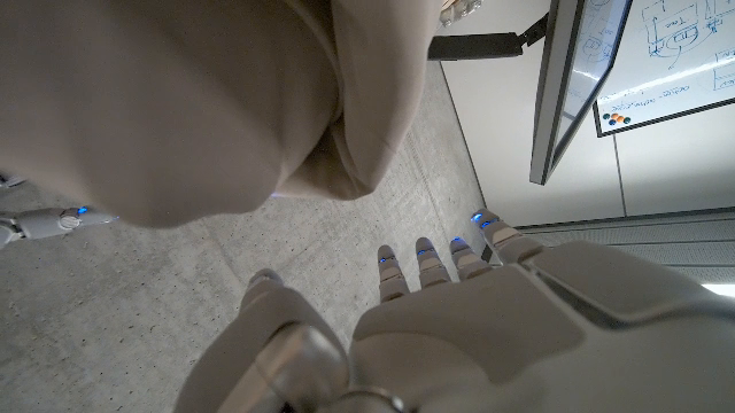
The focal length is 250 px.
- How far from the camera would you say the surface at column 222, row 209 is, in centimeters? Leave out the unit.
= 8.0
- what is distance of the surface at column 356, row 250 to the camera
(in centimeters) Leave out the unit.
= 117.4
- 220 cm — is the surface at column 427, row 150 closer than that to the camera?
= Yep
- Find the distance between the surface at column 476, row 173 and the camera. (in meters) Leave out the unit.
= 2.243
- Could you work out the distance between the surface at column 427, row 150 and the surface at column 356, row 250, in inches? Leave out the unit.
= 35.2
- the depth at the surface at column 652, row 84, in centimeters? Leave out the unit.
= 125.4
